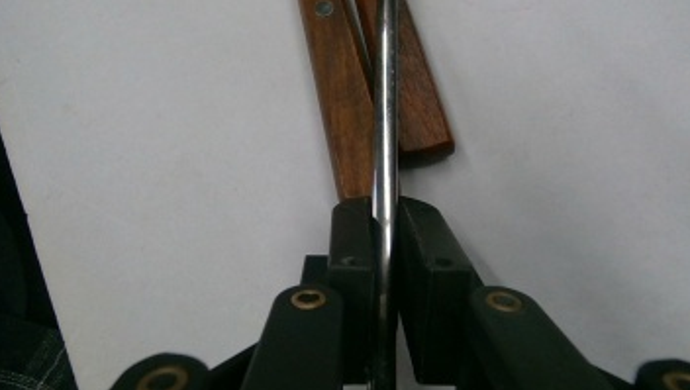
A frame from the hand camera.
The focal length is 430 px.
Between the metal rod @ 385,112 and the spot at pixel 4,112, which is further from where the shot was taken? the spot at pixel 4,112
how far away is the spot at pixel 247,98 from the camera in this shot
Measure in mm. 128 millimeters, roughly.
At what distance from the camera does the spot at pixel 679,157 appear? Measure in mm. Roughly 109 millimeters from the viewpoint.
